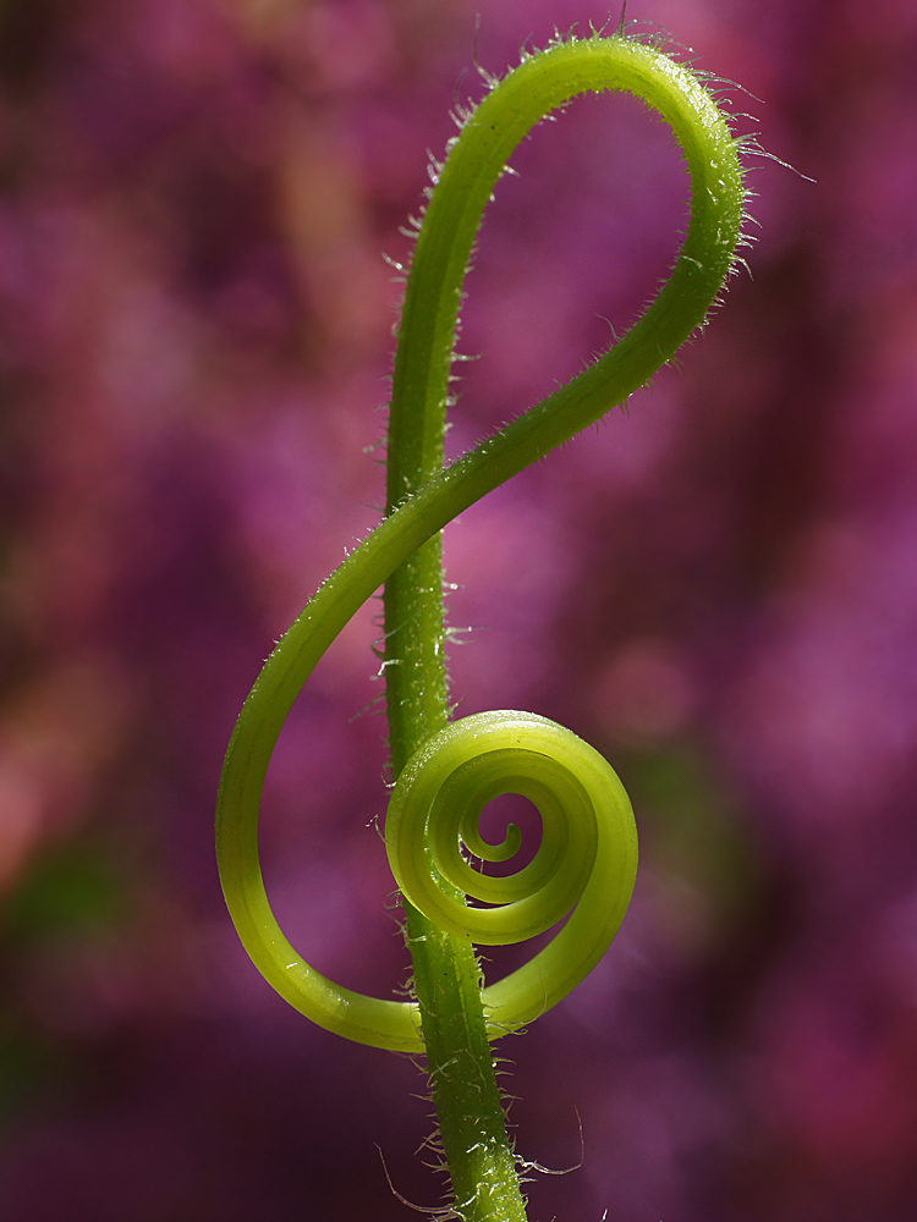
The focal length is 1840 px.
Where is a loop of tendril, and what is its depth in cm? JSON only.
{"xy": [437, 512], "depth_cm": 7.4}
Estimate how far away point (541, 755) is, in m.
0.073
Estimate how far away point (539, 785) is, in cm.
7.3
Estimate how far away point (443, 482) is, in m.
0.074
